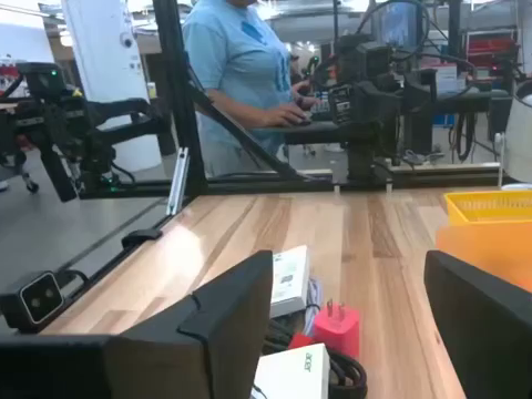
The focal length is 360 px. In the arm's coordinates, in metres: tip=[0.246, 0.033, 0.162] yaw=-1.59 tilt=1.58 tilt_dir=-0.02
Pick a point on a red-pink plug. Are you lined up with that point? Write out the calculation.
Red-pink plug: pixel (335, 328)
Spot straight below the gripper: below the image
Gap right in the image ≈ 0.001 m
Gap up in the image ≈ 0.156 m
Image right, in the arm's axes = (cos(yaw), sin(yaw)) = (cos(-1.59), sin(-1.59)) = (-0.019, -1.000)
Image up, in the arm's axes = (-sin(yaw), cos(yaw)) = (1.000, -0.019)
Move = gap right × image right + gap up × image up = 0.001 × (-0.019, -1.000) + 0.156 × (1.000, -0.019) = (0.156, -0.004) m
Target = tip + move = (0.246, 0.033) + (0.156, -0.004) = (0.402, 0.029) m
Distance to move = √(0.156² + (-0.004)²) = 0.156 m
Lined up (within 0.02 m)? 0.156 ≥ 0.02, so no
